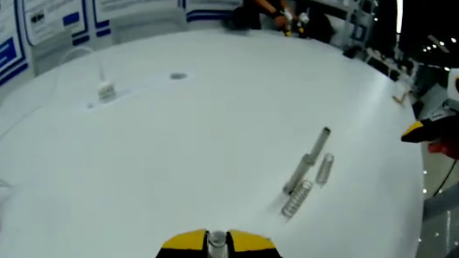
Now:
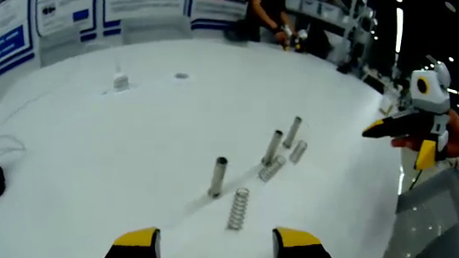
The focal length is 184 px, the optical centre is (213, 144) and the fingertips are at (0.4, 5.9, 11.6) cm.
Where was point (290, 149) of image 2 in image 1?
[316, 164]
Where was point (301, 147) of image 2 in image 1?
[328, 161]
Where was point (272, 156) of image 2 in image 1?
[296, 182]
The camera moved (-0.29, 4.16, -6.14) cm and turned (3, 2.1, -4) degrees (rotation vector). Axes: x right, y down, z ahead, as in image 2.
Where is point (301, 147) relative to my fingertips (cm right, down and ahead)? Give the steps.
In image 1: (328, 161)
Lens distortion: too large to triangulate
Depth by eye: about 28.8 cm
Right of the camera: about 15.1 cm
Down from the camera: about 0.5 cm
From the fingertips = (right, down, depth) - fingertips = (15.1, 0.5, 28.8) - (0.4, 5.9, 11.6) = (14.7, -5.4, 17.2) cm
If I closed now, would that point be between the fingertips? no
